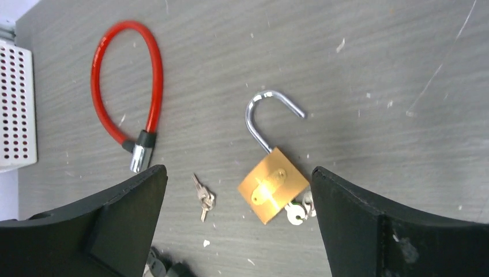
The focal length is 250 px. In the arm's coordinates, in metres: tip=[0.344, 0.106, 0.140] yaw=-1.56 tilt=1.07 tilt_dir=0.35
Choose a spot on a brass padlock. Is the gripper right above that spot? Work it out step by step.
Brass padlock: at (274, 183)
Going straight down, the gripper lands at: (296, 169)
Offset right in the picture ≈ -0.022 m
Offset up in the picture ≈ -0.014 m
Picture right, in the arm's axes = (cos(yaw), sin(yaw)) = (cos(-1.56), sin(-1.56)) = (0.011, -1.000)
Picture up, in the arm's axes = (-sin(yaw), cos(yaw)) = (1.000, 0.011)
Move = offset right · picture right + offset up · picture up = -0.022 · (0.011, -1.000) + (-0.014) · (1.000, 0.011) = (-0.014, 0.022) m
Target = tip + move = (0.344, 0.106) + (-0.014, 0.022) = (0.330, 0.128) m
Length of the move = √((-0.014)² + 0.022²) = 0.026 m
Lined up (within 0.02 m)? 0.026 ≥ 0.02, so no
